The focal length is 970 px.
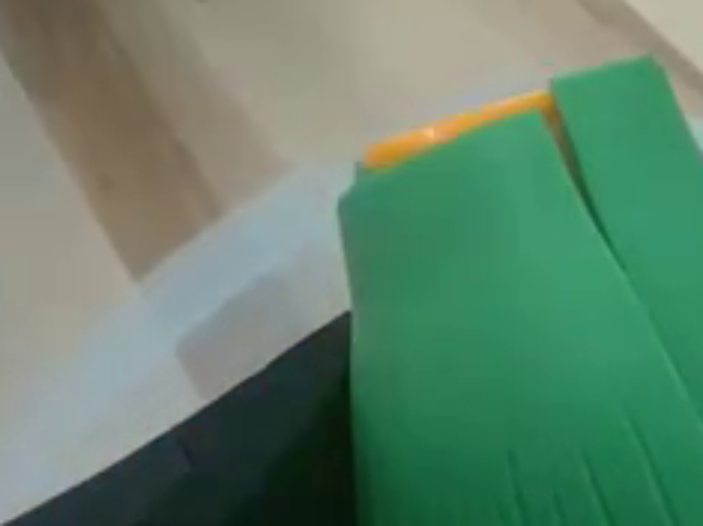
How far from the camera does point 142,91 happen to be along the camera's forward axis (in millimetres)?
259

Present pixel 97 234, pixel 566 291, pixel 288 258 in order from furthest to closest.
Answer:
pixel 97 234 → pixel 288 258 → pixel 566 291

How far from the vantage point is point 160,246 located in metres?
0.240

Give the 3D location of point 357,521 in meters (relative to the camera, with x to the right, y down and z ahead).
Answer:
(0.001, 0.024, 0.094)

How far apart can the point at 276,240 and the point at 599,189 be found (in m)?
0.158

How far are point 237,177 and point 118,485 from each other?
173mm

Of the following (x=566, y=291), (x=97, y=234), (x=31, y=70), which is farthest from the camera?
(x=31, y=70)

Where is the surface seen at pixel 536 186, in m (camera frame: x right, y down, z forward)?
(0.015, -0.006, 0.076)

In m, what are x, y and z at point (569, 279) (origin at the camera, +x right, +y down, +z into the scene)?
(0.017, 0.001, 0.073)

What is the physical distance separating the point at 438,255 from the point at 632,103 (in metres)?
0.021

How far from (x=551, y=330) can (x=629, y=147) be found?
1.8 cm

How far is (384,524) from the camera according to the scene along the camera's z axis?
0.261 ft

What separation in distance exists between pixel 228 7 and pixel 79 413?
0.108 metres

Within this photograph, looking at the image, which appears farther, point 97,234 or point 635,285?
point 97,234

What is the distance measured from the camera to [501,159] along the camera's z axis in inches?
3.04

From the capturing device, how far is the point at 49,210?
0.255 meters

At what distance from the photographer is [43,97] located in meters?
0.270

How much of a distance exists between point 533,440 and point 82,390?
0.589 ft

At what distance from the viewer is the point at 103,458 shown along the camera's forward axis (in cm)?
22.6

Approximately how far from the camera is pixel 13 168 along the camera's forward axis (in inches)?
10.39

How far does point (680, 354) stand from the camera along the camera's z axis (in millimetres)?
70

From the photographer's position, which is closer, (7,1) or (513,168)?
(513,168)

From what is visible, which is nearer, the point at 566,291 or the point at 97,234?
the point at 566,291
